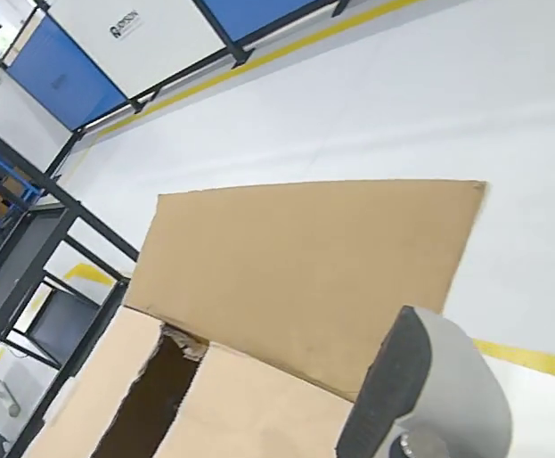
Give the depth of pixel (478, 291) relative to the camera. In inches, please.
roughly 43.3 inches
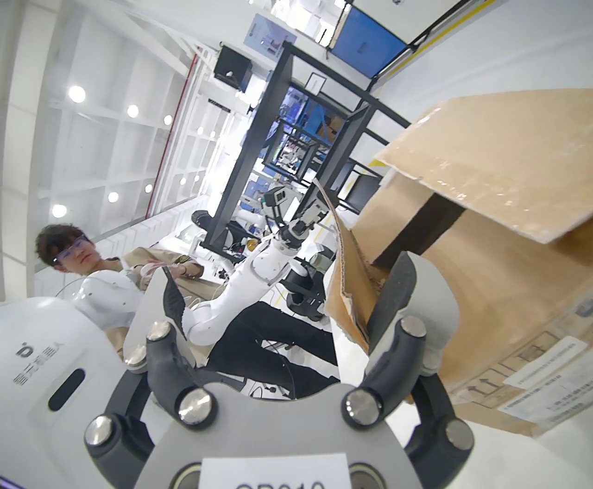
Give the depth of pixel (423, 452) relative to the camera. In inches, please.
roughly 2.3 inches
